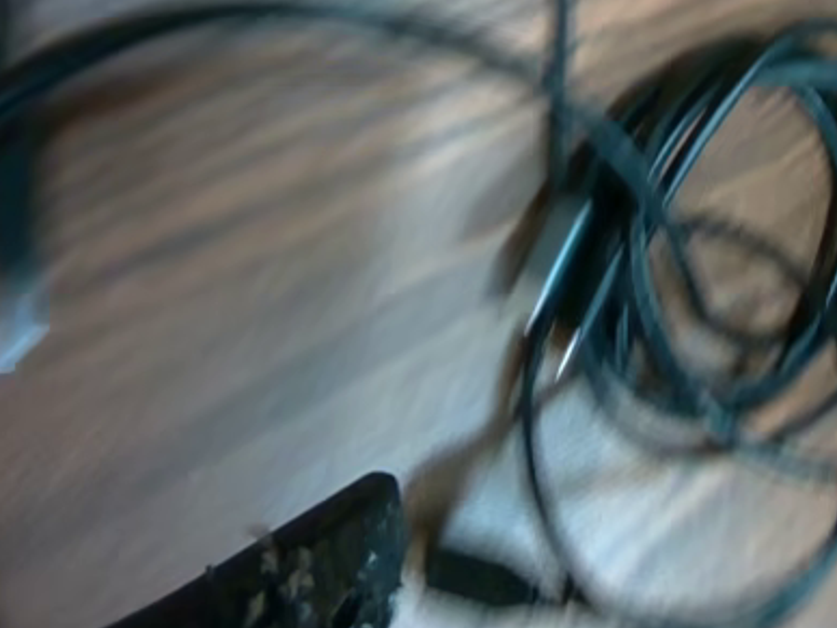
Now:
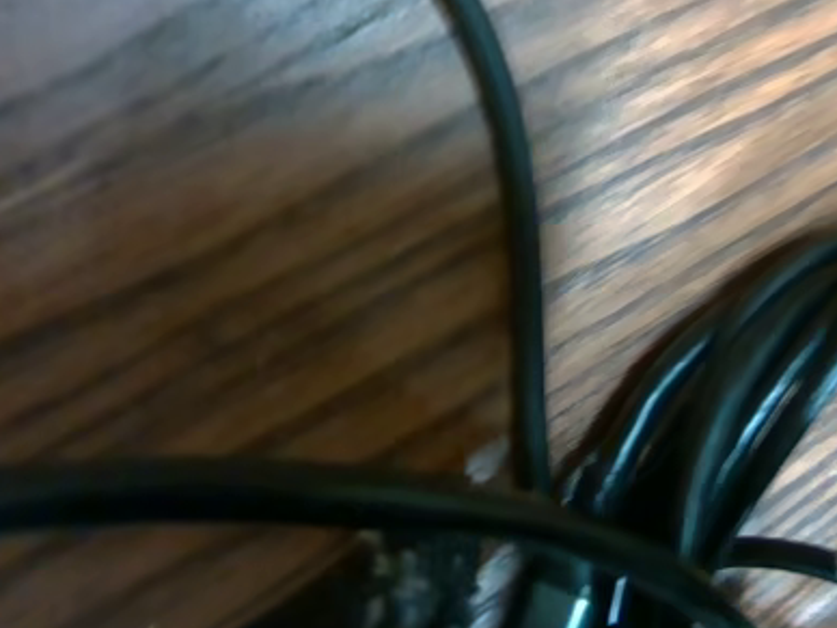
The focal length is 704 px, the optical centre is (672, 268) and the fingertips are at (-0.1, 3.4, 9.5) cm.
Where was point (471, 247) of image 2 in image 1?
[534, 2]
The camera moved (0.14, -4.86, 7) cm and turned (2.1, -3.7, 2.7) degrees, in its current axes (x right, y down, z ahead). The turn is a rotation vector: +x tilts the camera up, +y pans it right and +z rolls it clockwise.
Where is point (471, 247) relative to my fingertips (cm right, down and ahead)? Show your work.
Match in image 1: (534, 2)
Lens distortion: small
With the camera's turn undone = (534, 2) rotated by (-2.1, 3.7, -2.7) degrees = (571, 39)
Shift in y = 39 − 247 = -208 px
Pixels from centre = 39 − 268 = -229 px
Depth = (focal length × move down − pixels from centre × move ahead) ÷ shift = (704 × (-4.86) − (-229) × 7) ÷ (-208) = (-3421.44 − (-1603)) ÷ (-208) = -1818.44 ÷ (-208) = 8.7 cm
Right of the camera = (x − centre x) × depth ÷ focal length = (471 − 672) × 8.7 ÷ 704 = -2.5 cm
Down from the camera = (y − centre y) × depth ÷ focal length = (247 − 268) × 8.7 ÷ 704 = -0.3 cm
Offset = (right, down, depth) − fingertips = (-2.5, -0.3, 8.7) − (-0.1, 3.4, 9.5) = (-2.4, -3.7, -0.8) cm
If I closed now, would that point be between the fingertips? no
